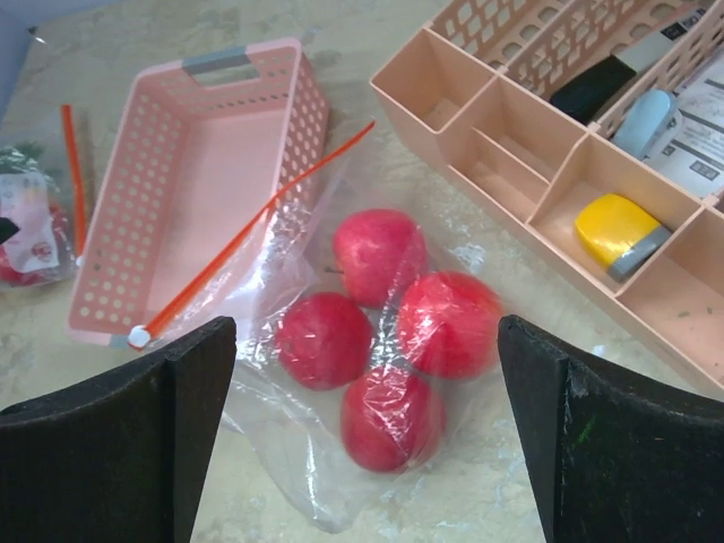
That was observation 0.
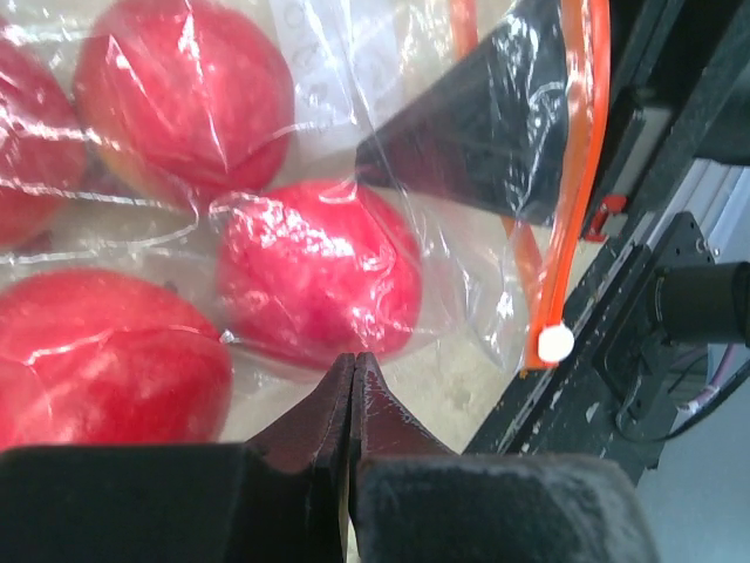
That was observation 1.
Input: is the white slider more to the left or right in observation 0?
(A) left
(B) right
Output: A
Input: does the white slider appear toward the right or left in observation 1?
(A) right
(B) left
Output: A
